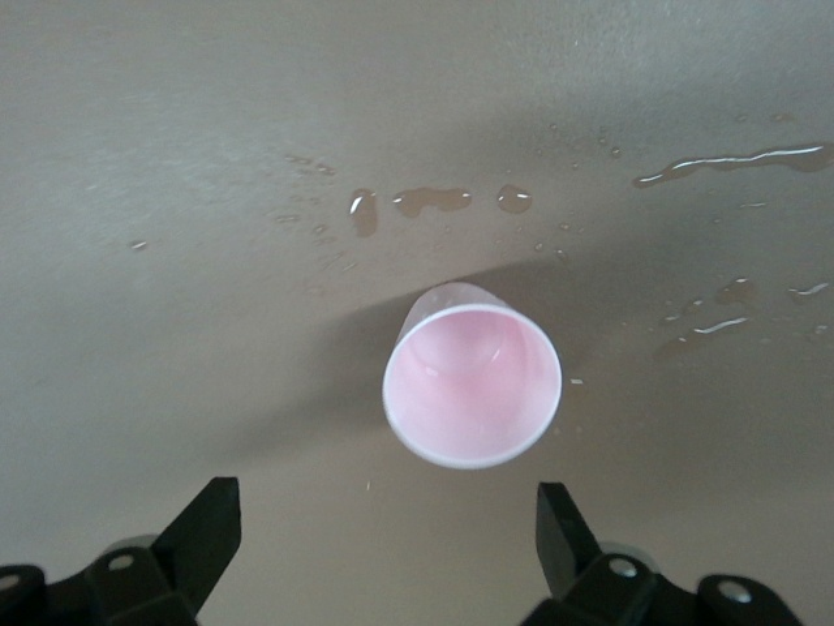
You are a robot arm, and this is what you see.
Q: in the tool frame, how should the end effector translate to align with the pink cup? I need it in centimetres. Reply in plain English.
4.2 cm right and 1.8 cm up to line up with the pink cup.
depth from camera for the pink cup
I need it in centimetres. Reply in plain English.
30.3 cm, roughly.
